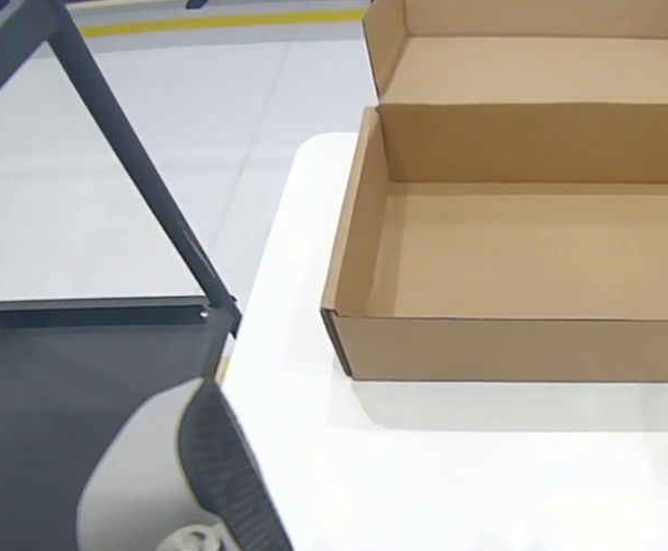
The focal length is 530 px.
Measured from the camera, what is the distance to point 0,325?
734 millimetres

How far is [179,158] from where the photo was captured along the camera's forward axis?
1.425m

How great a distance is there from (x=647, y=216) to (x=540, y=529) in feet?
0.906

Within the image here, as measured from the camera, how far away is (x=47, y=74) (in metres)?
1.821

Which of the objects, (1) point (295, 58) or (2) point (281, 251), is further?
(1) point (295, 58)

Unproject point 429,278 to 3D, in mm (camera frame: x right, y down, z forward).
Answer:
(69, 1, 390)

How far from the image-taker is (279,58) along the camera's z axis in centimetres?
167.5

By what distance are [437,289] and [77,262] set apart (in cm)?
105.6

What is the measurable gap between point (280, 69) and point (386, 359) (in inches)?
57.43

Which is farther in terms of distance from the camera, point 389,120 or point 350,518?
point 389,120

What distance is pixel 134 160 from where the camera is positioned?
52.3 centimetres

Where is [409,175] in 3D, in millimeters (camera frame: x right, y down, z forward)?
(62, -80, 454)

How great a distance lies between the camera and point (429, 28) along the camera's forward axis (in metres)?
0.564

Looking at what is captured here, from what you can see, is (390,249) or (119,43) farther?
(119,43)

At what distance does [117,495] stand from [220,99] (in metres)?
1.579

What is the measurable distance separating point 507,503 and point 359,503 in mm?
82

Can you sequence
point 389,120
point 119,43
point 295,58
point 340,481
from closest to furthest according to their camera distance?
point 340,481 → point 389,120 → point 295,58 → point 119,43

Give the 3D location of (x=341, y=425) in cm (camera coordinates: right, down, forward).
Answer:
(0.3, 8.9, 31.8)

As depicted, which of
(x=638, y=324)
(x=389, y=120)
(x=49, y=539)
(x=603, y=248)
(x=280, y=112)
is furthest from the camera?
(x=280, y=112)

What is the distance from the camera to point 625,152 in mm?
414

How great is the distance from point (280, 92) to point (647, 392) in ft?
4.631

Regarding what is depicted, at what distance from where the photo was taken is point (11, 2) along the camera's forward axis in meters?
0.429

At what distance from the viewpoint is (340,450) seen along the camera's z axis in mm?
306
